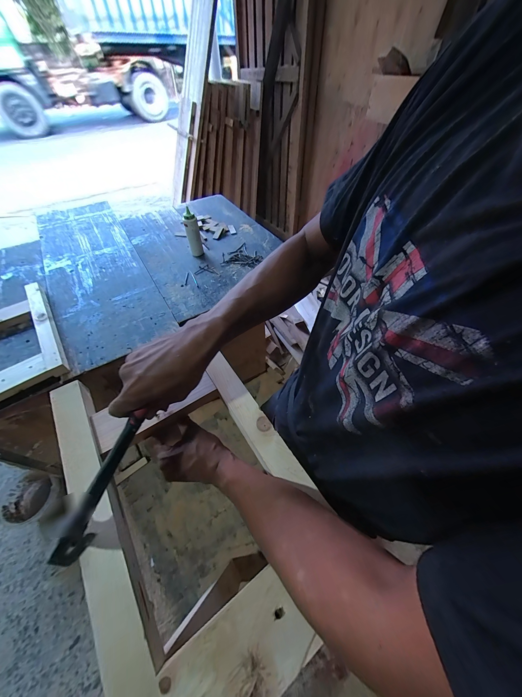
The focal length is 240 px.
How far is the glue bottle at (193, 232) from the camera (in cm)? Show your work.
Endpoints: (186, 206), (199, 257)
Physical span ≈ 21.1 cm
Span in pixels = sqrt((199 - 186)^2 + (257 - 206)^2) = 53 px
Distance = focal length * physical span / span in pixels = 240 * 21.1 / 53 = 95.5 cm
